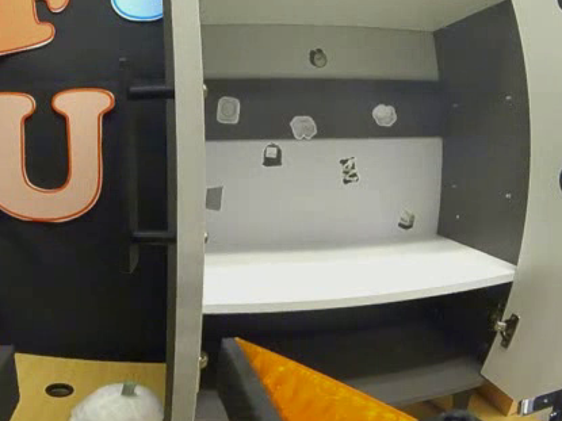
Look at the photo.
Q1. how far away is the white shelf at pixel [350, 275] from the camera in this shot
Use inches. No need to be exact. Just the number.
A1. 25

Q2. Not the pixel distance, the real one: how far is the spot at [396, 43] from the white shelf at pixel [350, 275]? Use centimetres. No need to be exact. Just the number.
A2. 49

